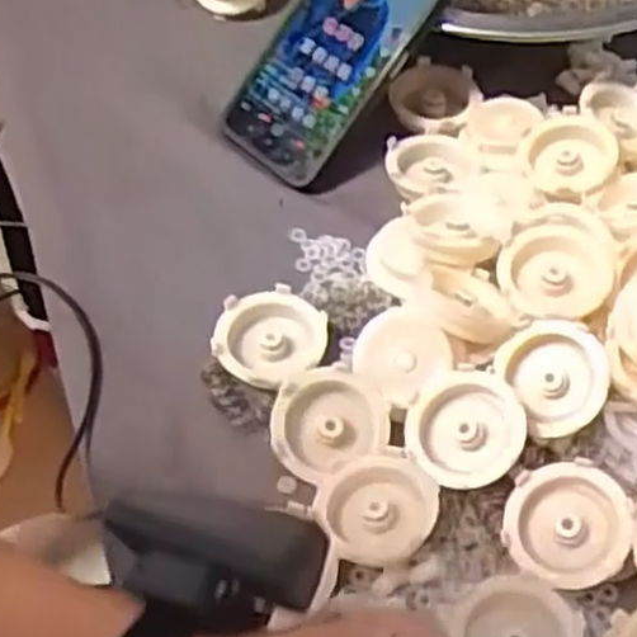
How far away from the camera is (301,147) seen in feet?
1.809

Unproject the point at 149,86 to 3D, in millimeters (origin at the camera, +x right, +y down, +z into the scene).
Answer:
(-106, -145, 630)

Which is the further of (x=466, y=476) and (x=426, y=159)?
(x=426, y=159)

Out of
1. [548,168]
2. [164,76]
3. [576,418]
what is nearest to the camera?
[576,418]

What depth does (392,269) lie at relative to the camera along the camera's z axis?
0.491 meters

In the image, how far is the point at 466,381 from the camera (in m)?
0.437

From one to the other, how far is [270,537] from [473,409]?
0.530ft

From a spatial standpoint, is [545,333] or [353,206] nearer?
[545,333]

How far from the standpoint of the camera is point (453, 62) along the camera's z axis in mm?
601

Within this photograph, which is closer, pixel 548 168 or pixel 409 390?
pixel 409 390

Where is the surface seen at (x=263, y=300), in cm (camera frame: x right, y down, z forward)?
(-2.7, -0.9, 48.8)

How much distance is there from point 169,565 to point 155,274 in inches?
10.89

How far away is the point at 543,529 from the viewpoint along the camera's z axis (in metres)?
0.414

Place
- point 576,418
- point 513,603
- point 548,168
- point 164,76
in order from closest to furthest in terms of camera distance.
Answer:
point 513,603
point 576,418
point 548,168
point 164,76

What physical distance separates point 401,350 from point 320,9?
0.219m

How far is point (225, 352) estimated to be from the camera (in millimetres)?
473

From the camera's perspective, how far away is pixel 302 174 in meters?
0.549

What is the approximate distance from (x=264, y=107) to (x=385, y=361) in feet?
0.629

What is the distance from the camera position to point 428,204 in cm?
50.4

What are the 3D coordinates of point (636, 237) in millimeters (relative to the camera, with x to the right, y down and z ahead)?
(154, -39, 460)

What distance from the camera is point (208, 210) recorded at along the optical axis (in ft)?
1.795

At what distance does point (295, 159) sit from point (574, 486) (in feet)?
0.817

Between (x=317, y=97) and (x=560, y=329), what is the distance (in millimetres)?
204
